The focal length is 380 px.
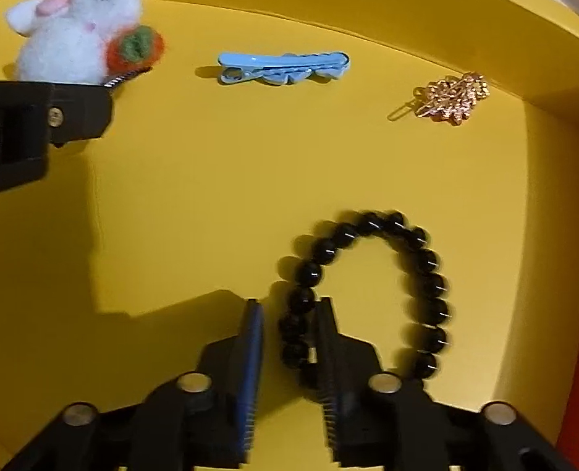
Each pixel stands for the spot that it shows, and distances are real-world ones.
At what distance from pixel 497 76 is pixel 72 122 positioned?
0.19 metres

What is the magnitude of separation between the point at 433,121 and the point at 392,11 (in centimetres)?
5.7

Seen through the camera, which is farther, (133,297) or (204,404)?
(133,297)

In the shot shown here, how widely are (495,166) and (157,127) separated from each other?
0.497 ft

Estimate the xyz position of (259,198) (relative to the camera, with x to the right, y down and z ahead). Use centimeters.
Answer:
(-1.2, -1.4, 14.6)

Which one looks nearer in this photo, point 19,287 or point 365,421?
point 365,421

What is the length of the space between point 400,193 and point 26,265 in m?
0.16

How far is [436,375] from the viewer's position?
0.411 feet

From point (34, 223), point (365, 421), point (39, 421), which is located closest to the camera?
point (365, 421)

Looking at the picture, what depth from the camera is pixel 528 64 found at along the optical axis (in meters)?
0.15

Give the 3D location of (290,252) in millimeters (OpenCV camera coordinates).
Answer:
(0, 6, 139)

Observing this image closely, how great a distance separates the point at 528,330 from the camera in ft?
0.43

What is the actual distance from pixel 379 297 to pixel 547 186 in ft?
0.34

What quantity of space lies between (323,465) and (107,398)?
0.267 feet

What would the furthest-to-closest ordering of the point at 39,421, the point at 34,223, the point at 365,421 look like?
1. the point at 34,223
2. the point at 39,421
3. the point at 365,421

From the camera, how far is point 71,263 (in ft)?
0.45

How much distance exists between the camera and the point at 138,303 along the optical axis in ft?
0.44

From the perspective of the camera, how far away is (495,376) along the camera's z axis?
125mm

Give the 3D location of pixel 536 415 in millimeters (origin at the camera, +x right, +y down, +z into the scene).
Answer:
(101, 75, 120)

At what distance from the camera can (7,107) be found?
45 mm

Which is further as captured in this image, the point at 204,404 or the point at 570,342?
the point at 570,342

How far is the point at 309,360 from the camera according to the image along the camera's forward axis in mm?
126

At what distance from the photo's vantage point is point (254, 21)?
0.18 m
